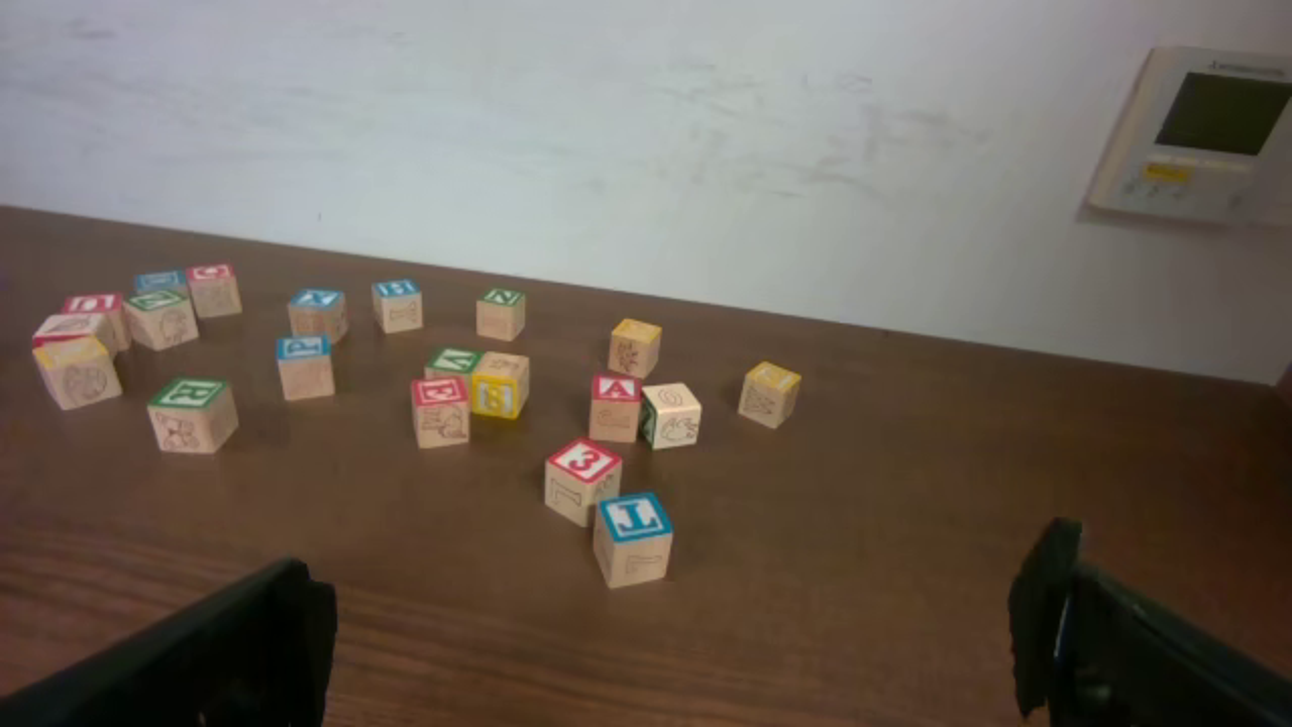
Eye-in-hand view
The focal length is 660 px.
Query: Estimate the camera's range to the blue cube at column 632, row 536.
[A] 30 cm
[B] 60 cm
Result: [A]
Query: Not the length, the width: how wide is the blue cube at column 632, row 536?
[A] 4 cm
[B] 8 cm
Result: [A]
